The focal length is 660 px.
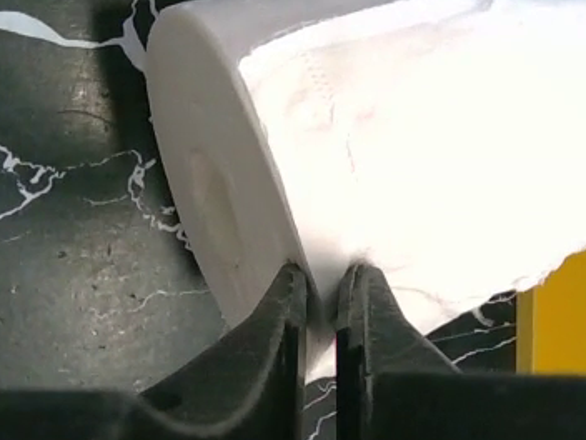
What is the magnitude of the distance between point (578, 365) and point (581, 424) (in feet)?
1.113

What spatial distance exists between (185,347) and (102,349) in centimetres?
2.9

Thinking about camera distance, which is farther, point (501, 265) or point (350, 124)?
point (501, 265)

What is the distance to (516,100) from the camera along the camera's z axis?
0.150m

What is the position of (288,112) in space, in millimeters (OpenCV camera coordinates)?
(-1, -22, 135)

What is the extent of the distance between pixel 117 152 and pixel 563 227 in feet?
0.467

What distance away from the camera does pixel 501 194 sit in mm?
152

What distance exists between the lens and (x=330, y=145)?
5.37 inches

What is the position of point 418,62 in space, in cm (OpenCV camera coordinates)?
(2.8, -3.5, 14.3)

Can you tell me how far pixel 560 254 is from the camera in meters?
0.170

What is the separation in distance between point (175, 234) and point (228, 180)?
81mm

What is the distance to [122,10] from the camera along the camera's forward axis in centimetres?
21.3

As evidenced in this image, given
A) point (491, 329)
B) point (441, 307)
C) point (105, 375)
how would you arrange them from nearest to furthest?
1. point (441, 307)
2. point (105, 375)
3. point (491, 329)

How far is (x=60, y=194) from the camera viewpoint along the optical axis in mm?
218

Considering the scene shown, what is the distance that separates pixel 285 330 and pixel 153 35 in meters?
0.107

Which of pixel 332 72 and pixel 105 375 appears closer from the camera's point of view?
pixel 332 72

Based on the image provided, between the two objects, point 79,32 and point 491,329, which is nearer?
point 79,32

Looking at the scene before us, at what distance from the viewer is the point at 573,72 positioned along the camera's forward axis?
0.155 m

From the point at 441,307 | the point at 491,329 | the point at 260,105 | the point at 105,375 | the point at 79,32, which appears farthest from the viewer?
the point at 491,329

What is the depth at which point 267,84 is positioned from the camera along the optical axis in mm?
135

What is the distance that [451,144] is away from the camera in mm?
145

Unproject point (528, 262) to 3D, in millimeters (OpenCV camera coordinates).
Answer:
(61, 11, 165)

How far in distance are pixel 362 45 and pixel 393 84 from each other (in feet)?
0.035
